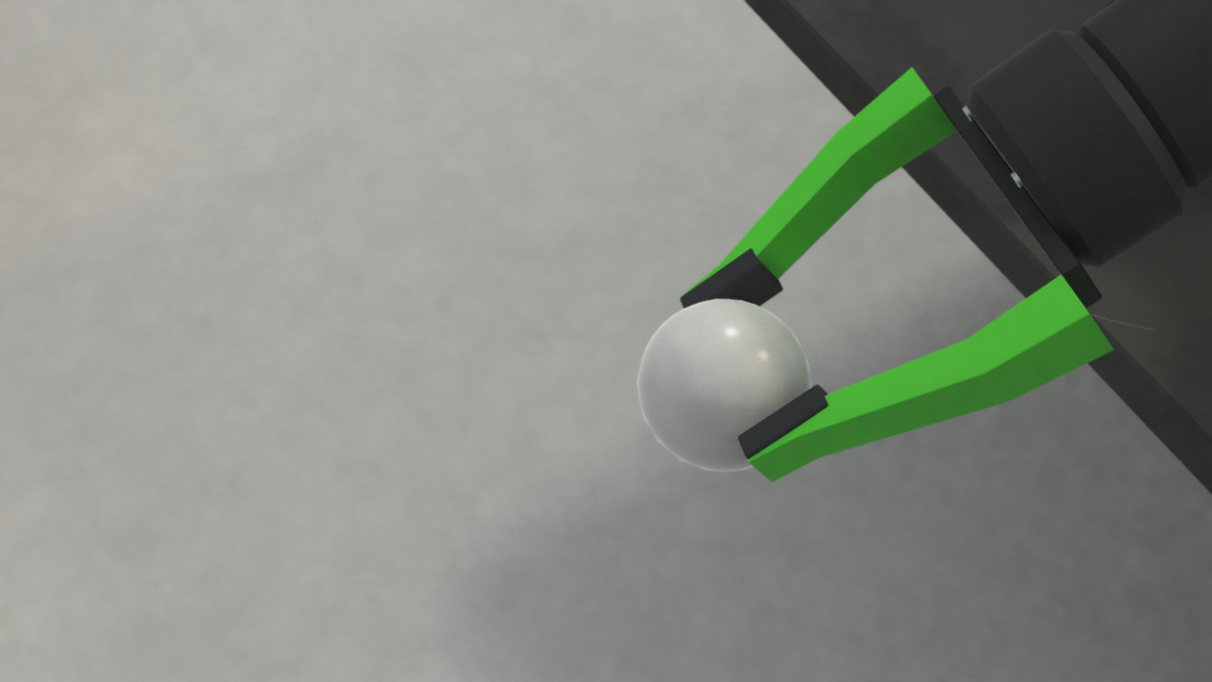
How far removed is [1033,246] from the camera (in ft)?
2.206

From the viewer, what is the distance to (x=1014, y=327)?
15.63 inches

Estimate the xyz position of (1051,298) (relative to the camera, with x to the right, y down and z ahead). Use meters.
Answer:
(0.125, -0.012, 0.394)

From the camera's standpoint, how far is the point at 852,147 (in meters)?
0.471

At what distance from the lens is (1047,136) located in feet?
1.306

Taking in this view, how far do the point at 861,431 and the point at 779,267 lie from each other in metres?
0.081

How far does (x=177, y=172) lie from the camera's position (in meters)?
1.534

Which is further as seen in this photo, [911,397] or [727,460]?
[727,460]

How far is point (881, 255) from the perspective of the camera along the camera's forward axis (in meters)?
1.451

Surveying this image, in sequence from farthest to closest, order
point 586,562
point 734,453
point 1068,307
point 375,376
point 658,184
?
point 658,184 > point 375,376 > point 586,562 > point 734,453 > point 1068,307

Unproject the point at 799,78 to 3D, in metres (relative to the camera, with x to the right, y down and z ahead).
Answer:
(0.218, -0.296, 1.586)

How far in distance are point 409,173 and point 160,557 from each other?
1.603ft

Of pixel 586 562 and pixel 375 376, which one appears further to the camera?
pixel 375 376

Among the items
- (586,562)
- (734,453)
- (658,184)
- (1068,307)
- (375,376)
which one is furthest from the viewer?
(658,184)

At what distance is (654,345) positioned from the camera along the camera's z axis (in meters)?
0.453

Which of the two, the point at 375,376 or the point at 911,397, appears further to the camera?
the point at 375,376

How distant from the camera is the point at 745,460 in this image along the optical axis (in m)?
0.448

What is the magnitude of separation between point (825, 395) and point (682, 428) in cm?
4.7

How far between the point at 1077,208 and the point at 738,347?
10.8 centimetres

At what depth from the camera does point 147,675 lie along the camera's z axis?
4.030 ft

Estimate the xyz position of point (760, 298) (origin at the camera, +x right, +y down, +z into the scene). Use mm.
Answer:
(53, -15, 480)

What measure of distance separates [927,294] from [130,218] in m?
0.841

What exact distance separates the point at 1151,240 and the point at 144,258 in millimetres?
1093
